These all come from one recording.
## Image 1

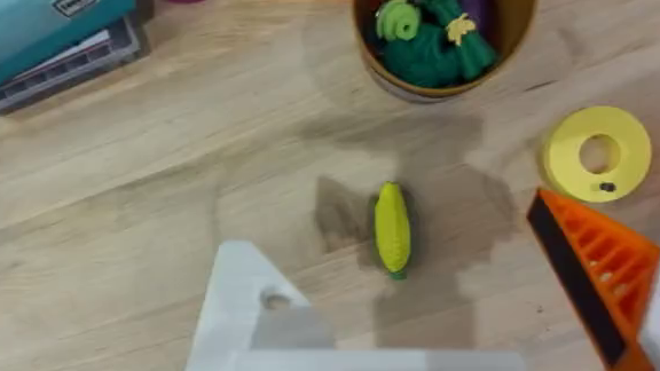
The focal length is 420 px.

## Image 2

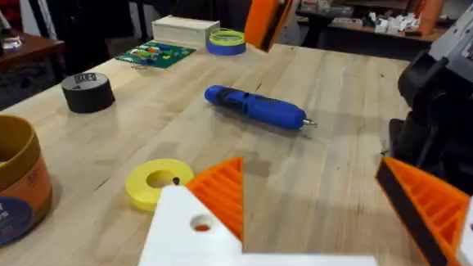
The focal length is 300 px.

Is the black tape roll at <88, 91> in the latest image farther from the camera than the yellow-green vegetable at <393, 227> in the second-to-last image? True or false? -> true
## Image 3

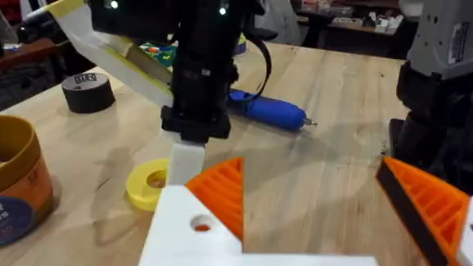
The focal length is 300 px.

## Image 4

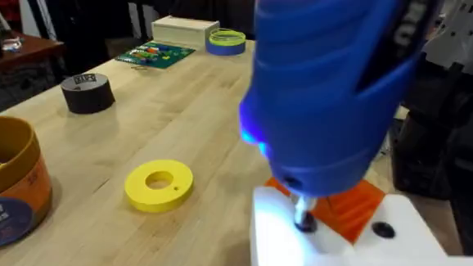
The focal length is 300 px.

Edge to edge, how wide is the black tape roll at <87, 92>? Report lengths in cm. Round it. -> 8 cm
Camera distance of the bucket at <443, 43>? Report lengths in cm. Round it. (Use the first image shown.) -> 37 cm
